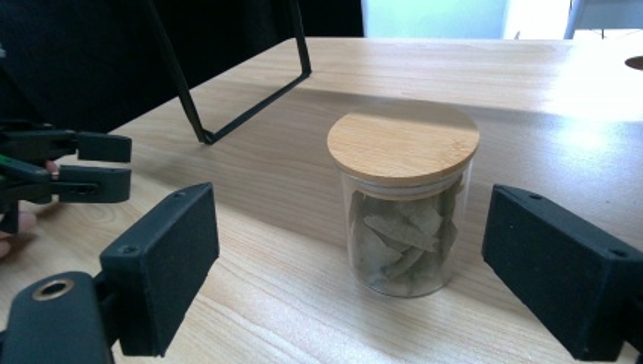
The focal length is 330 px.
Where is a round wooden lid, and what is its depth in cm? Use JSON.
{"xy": [401, 143], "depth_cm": 14.6}
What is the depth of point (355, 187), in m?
0.146
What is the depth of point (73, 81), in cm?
99.1
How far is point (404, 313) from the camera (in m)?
0.172
